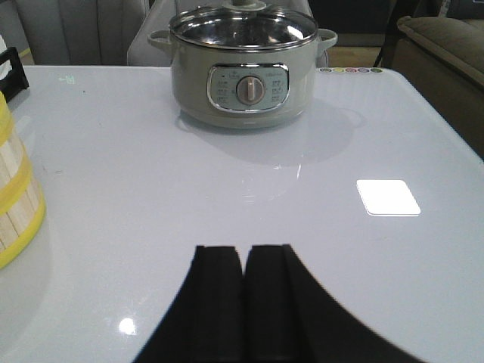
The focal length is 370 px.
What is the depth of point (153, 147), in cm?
56.9
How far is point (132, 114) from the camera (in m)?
0.653
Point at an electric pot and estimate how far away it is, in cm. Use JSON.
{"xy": [244, 56], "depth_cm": 51.5}
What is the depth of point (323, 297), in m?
0.089
